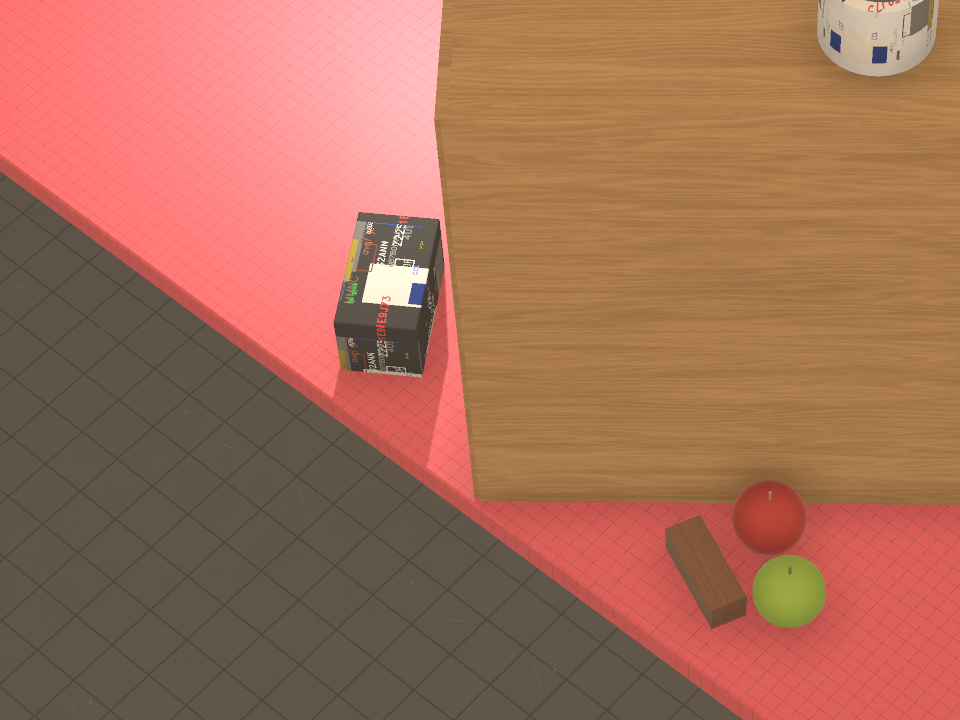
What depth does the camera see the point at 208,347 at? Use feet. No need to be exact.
about 12 feet
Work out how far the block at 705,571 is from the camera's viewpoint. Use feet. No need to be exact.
about 9 feet
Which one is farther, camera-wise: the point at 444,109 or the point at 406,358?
the point at 406,358
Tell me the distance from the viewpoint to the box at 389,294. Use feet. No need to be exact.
about 9 feet
